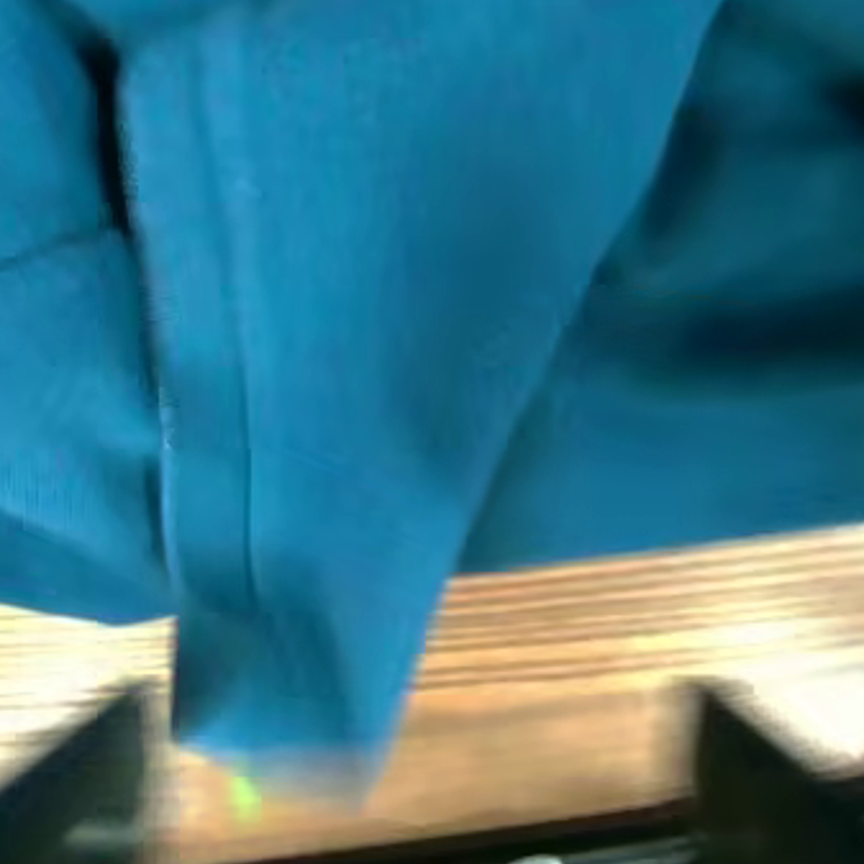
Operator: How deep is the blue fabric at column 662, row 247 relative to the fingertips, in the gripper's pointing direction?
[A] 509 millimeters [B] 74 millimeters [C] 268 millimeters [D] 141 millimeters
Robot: D
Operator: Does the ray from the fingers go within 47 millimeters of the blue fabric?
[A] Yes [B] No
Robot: B
